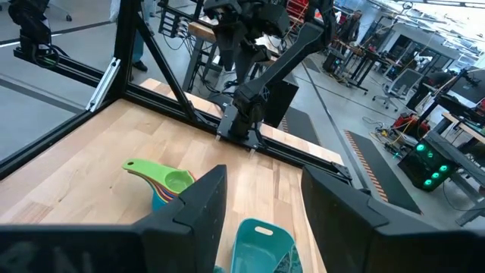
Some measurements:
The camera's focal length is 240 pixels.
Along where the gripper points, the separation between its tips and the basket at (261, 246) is 24.6 centimetres.
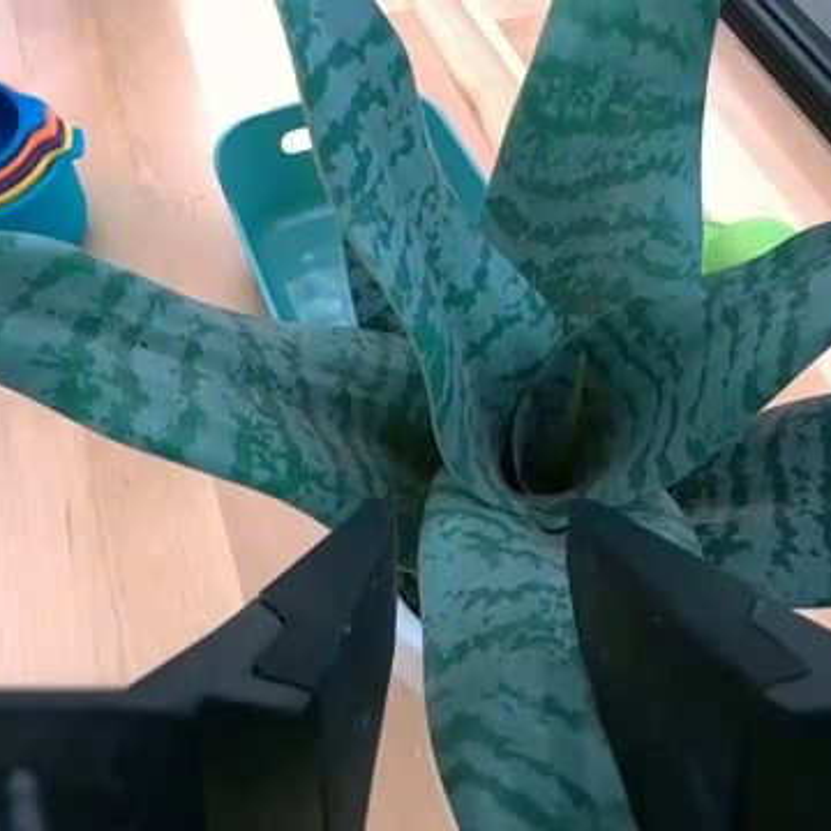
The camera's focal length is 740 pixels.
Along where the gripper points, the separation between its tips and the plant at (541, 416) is 5.8 centimetres.
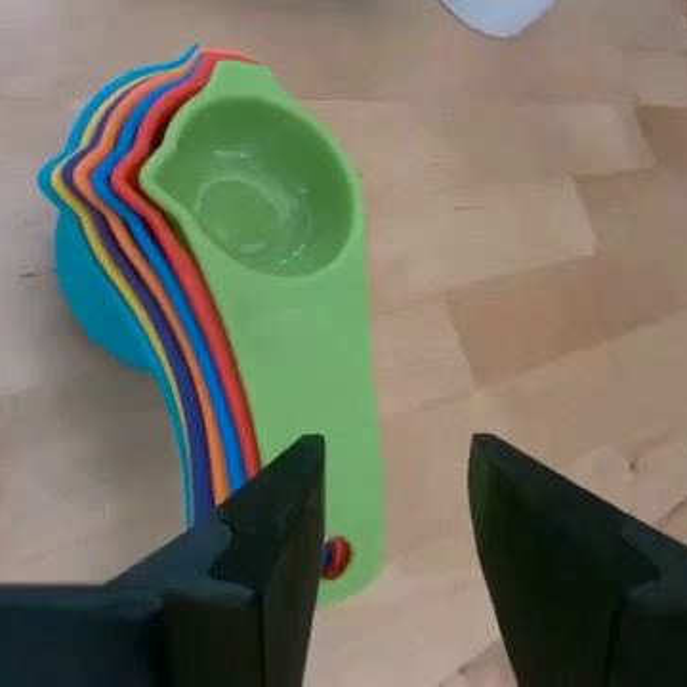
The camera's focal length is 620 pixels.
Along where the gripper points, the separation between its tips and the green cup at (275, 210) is 8.2 centimetres.
